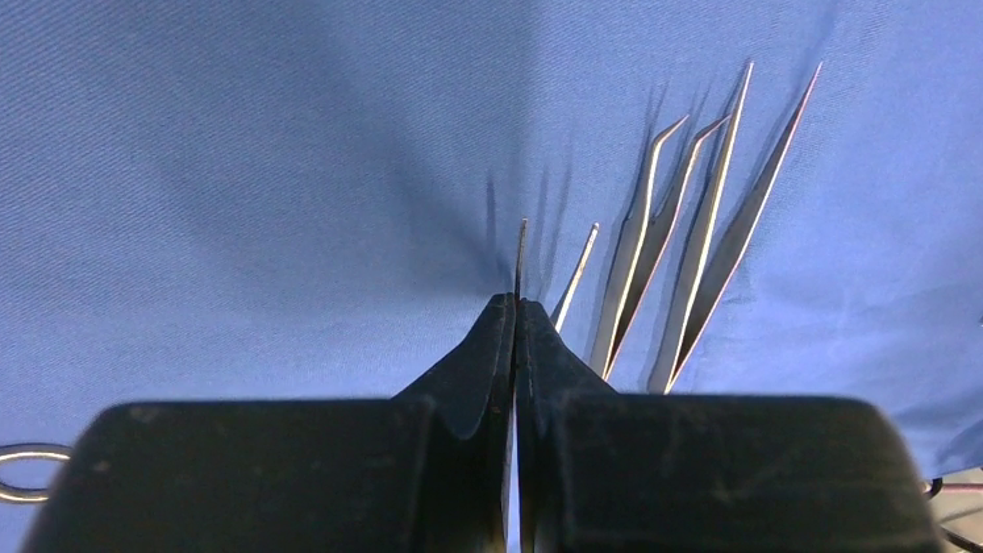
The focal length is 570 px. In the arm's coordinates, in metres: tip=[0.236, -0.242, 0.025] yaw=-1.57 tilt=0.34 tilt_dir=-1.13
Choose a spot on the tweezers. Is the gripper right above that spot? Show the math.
Tweezers: pixel (648, 229)
Going straight down, the gripper lands at: (503, 287)
Offset right in the picture ≈ 0.040 m
Offset up in the picture ≈ 0.012 m
Picture right, in the arm's axes = (cos(yaw), sin(yaw)) = (cos(-1.57), sin(-1.57)) = (0.001, -1.000)
Picture up, in the arm's axes = (-sin(yaw), cos(yaw)) = (1.000, 0.001)
Move = offset right × picture right + offset up × picture up = 0.040 × (0.001, -1.000) + 0.012 × (1.000, 0.001) = (0.012, -0.040) m
Target = tip + move = (0.236, -0.242) + (0.012, -0.040) = (0.248, -0.282) m
Distance to move = √(0.012² + (-0.040)²) = 0.042 m
Lined up (within 0.02 m)? 0.042 ≥ 0.02, so no
